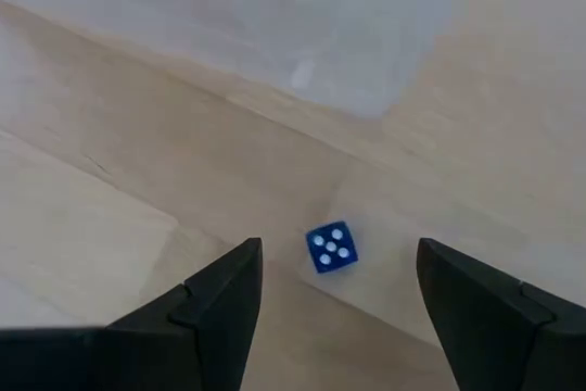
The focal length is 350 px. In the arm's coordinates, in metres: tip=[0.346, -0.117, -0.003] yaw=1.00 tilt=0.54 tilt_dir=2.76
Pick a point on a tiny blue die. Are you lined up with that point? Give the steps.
Tiny blue die: at (332, 249)
Where the gripper would land: (344, 254)
Offset right in the picture ≈ -0.004 m
Offset up in the picture ≈ 0.001 m
Picture right, in the arm's axes = (cos(yaw), sin(yaw)) = (cos(1.00), sin(1.00)) = (0.540, 0.841)
Picture up, in the arm's axes = (-sin(yaw), cos(yaw)) = (-0.841, 0.540)
Move = offset right × picture right + offset up × picture up = -0.004 × (0.540, 0.841) + 0.001 × (-0.841, 0.540) = (-0.003, -0.003) m
Goal = tip + move = (0.346, -0.117) + (-0.003, -0.003) = (0.343, -0.120) m
Length of the move = √((-0.003)² + (-0.003)²) = 0.004 m
Lined up (within 0.02 m)? 0.004 < 0.02, so yes
